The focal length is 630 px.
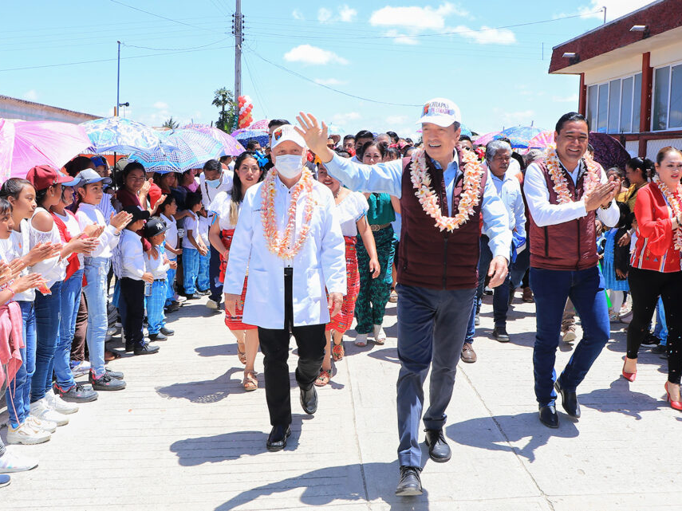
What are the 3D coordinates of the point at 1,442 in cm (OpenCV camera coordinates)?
(-225, 124, 422)

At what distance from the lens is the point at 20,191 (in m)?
4.38

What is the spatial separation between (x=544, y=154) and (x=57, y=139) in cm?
405

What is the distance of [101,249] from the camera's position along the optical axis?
5732mm

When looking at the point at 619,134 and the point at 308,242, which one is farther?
the point at 619,134

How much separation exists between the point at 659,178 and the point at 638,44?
12.8 metres

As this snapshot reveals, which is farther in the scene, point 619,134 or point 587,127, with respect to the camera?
point 619,134

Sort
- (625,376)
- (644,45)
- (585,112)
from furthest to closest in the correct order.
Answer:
(585,112), (644,45), (625,376)

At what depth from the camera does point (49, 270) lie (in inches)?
184

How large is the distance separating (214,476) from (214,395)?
1645 millimetres

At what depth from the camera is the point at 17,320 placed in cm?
425

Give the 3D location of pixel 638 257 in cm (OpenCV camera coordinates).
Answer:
(245, 2, 518)

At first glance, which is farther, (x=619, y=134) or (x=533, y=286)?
(x=619, y=134)

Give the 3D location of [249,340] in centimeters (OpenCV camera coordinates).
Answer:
(-81, 75, 559)

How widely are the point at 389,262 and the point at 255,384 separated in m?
2.38

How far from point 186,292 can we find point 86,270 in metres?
4.38

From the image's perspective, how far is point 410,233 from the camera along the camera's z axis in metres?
3.99

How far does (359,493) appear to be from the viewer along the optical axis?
384 cm

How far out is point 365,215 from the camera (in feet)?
19.1

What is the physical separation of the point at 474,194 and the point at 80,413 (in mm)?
3680

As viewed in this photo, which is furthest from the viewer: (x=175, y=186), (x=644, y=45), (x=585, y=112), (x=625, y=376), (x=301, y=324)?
(x=585, y=112)

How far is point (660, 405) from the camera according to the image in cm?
531

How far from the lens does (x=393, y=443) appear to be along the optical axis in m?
4.56
